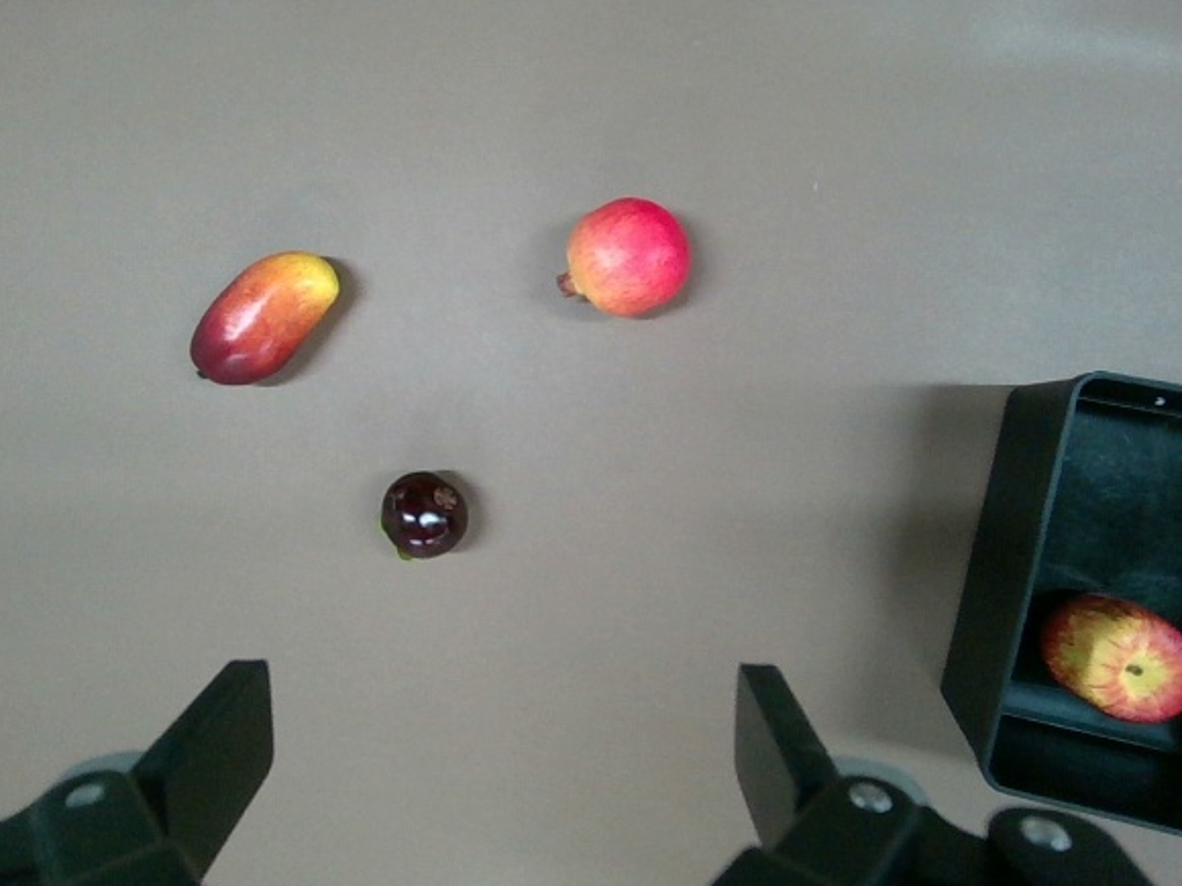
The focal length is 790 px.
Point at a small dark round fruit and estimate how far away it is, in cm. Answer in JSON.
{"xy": [426, 514], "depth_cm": 53.6}
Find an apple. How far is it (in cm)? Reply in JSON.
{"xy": [1109, 650], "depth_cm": 46.0}
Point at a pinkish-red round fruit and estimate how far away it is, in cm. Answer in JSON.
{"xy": [630, 253], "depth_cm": 48.5}
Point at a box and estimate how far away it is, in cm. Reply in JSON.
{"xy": [1091, 497], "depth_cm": 51.7}
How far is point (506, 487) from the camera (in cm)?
57.8
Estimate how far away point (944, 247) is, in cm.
52.5
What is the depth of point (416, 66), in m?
0.572
